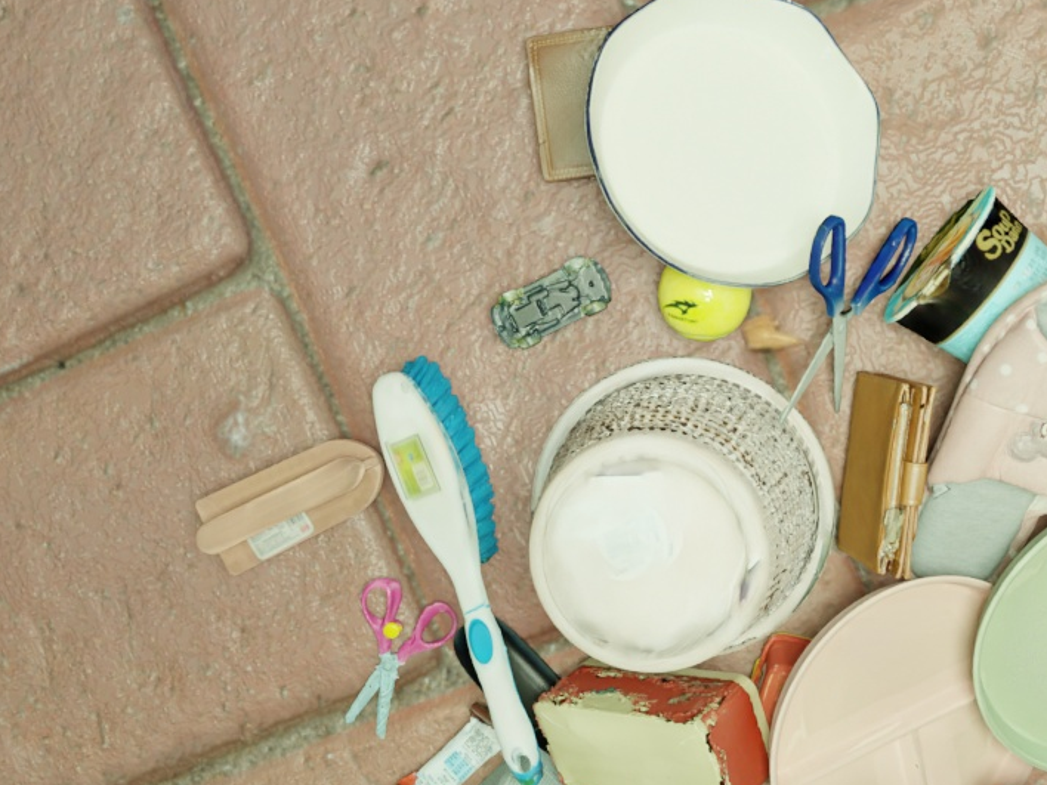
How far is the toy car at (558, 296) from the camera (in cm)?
97.8
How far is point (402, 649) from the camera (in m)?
1.046
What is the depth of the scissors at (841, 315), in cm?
92.0
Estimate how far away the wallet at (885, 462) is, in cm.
93.4
